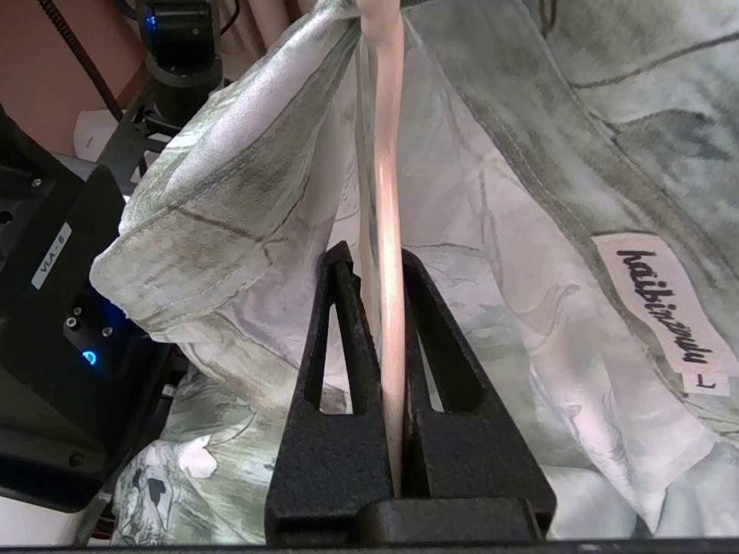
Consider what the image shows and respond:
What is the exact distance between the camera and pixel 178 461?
32.9 cm

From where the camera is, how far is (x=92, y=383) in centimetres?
35.0

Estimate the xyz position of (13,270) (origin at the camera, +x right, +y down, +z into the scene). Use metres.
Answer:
(-0.183, -0.003, 0.243)

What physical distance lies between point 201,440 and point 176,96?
0.390 m

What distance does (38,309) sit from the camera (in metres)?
0.265

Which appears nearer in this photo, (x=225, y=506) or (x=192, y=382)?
(x=225, y=506)

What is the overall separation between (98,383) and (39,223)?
0.501 feet

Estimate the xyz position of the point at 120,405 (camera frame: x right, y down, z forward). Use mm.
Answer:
(-214, 110, 414)

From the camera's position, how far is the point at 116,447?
1.386 feet

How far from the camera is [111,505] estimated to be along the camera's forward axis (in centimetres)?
42.4

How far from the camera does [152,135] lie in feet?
1.924

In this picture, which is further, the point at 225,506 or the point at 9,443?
the point at 9,443

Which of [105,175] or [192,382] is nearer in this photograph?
[105,175]

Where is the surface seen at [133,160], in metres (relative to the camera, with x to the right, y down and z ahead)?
(-0.275, -0.136, 0.564)

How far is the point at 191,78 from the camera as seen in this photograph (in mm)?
533

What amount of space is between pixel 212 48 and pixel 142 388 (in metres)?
0.354

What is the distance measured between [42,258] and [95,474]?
24.0 cm

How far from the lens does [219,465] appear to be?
0.328m

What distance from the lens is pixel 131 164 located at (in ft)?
1.854

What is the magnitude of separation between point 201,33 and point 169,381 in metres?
0.349

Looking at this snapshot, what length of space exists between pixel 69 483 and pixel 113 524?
53 mm
